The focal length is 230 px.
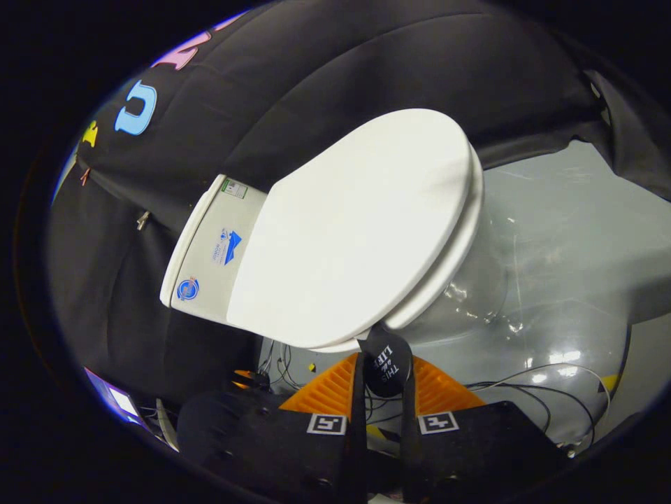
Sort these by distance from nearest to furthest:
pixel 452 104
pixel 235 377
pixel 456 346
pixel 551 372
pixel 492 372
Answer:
pixel 551 372
pixel 492 372
pixel 456 346
pixel 452 104
pixel 235 377

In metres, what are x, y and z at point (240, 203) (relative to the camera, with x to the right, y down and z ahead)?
(-0.241, -0.136, 0.523)

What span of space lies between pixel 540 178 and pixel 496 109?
0.859 feet

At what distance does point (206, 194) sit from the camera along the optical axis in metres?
0.49

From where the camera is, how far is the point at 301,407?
0.08 metres

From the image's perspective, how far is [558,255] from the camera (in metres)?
0.24

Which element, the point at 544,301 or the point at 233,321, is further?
the point at 233,321

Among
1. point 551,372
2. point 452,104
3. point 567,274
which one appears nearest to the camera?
point 551,372

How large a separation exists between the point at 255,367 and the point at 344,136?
4.294 ft

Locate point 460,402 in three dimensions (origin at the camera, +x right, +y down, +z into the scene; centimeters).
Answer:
(4.9, 7.4, 6.6)

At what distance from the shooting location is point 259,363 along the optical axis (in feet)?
3.38

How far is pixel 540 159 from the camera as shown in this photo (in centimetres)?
30.6

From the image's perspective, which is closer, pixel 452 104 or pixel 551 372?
pixel 551 372

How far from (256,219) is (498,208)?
0.54m

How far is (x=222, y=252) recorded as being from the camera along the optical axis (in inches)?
18.30

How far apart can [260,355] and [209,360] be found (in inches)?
12.11

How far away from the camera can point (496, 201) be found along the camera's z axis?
0.38 metres

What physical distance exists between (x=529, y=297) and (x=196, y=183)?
113.6 cm

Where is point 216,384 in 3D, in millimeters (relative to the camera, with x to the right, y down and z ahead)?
(-694, 776, 900)

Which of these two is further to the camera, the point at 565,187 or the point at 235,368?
the point at 235,368

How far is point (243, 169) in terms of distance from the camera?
2.379 ft

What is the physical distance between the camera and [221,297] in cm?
43.0

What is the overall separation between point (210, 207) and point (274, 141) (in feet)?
1.01
